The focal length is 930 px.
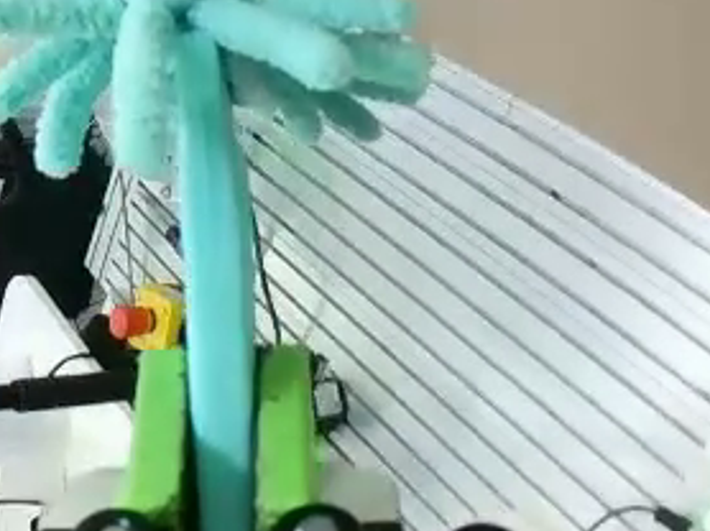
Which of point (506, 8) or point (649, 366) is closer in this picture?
point (506, 8)

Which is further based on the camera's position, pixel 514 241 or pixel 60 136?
pixel 514 241

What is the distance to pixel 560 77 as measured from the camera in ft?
1.854

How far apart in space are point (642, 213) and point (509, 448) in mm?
227

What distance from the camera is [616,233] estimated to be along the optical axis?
692 millimetres

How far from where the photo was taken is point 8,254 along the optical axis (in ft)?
7.335

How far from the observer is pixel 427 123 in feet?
2.687

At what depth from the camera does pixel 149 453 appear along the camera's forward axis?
118mm

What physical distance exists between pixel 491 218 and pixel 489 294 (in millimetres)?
64

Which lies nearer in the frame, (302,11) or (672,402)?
(302,11)

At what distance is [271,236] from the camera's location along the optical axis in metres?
0.967

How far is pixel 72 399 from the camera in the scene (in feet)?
1.958

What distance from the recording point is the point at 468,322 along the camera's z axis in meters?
0.794

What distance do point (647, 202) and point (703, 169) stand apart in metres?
0.172

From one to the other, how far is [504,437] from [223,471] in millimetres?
674

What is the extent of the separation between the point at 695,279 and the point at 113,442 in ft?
2.138

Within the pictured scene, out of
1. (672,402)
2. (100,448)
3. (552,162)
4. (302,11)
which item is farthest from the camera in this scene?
(100,448)

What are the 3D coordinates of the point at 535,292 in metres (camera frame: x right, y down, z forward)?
(0.147, 0.023, 0.746)

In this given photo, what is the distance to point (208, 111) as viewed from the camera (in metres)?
0.117

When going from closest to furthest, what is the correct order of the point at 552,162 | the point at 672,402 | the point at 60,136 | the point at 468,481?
the point at 60,136 → the point at 672,402 → the point at 552,162 → the point at 468,481

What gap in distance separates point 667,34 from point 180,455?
471 millimetres

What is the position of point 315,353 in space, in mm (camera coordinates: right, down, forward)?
(-38, 88, 922)

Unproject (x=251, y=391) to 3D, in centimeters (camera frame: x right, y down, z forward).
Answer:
(-1.4, 1.7, 12.5)
